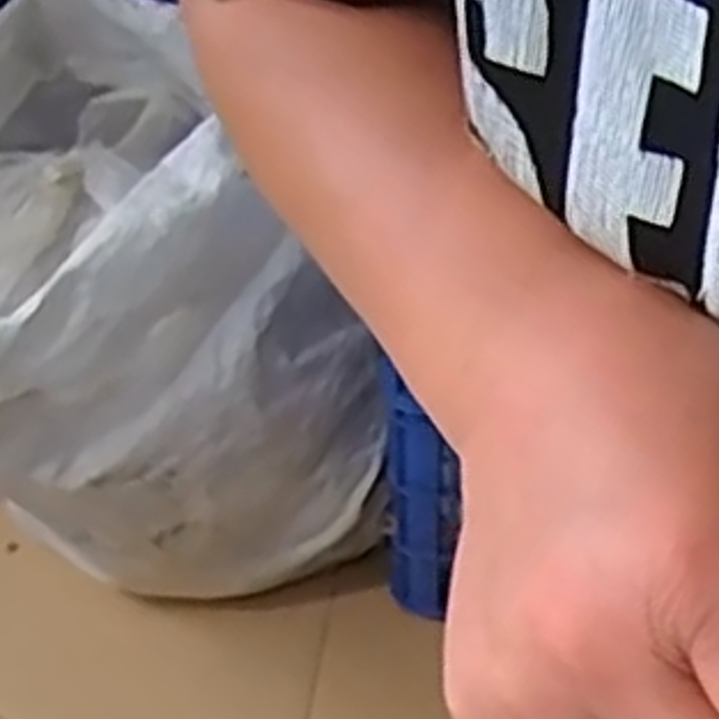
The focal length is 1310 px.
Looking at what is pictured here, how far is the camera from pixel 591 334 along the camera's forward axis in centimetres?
24.8

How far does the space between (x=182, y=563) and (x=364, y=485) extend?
201 millimetres

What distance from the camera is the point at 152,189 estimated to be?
3.956 ft

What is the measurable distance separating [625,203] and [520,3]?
42 millimetres

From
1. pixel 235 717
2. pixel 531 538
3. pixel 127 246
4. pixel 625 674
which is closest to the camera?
pixel 625 674

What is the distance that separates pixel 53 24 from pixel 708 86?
4.380ft

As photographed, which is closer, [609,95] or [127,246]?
[609,95]

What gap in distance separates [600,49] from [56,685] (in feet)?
4.007

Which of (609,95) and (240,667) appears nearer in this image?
(609,95)

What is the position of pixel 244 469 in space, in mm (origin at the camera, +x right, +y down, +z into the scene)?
(-111, 107, 1255)

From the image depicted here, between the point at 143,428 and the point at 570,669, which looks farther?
the point at 143,428

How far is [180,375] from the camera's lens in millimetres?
1209

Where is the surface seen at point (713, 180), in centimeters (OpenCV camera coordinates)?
(6.3, -3.2, 23.6)

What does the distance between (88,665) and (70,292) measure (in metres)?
0.444

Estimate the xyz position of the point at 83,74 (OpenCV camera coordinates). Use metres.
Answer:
(-0.303, -0.311, 1.460)

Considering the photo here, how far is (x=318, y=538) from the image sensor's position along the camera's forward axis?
4.438 ft

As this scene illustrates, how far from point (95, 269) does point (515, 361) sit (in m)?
0.925

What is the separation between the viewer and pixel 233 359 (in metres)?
1.213

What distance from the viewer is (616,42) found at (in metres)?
0.239

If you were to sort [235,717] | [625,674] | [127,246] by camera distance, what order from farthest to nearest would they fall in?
[235,717] > [127,246] > [625,674]

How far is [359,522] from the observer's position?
1.367 m

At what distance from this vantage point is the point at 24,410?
1137mm

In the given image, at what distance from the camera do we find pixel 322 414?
50.72 inches
